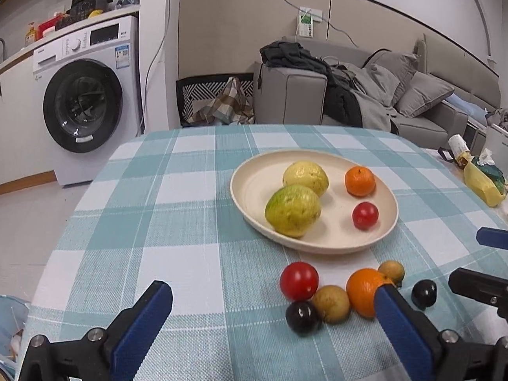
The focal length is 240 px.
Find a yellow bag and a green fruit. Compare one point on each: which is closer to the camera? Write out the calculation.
Yellow bag: at (476, 180), depth ≈ 50.2 cm
Green fruit: at (293, 209), depth ≈ 20.5 cm
Depths: 20.5 < 50.2
Answer: green fruit
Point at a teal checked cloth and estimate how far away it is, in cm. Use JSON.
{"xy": [225, 380], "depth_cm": 12.9}
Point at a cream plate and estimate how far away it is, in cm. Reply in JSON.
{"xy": [258, 178], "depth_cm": 30.4}
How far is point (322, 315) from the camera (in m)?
0.16
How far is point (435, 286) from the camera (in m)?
0.17
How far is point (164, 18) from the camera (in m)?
0.71
